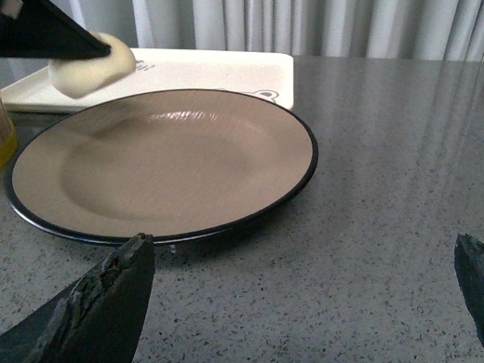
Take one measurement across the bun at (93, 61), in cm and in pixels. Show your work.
True size ≈ 6.5 cm
Edges: (51, 82), (126, 45)
Size in pixels = √((126 − 51)² + (82 − 45)²) = 84 px
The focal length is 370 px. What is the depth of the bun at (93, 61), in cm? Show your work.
Depth = focal length × true size / size in pixels = 370 × 6.5 / 84 = 28.6 cm
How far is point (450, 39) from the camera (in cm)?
69.0
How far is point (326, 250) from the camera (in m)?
0.256
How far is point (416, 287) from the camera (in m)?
0.230
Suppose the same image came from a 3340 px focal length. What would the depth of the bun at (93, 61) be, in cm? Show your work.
Depth = focal length × true size / size in pixels = 3340 × 6.5 / 84 = 258.5 cm
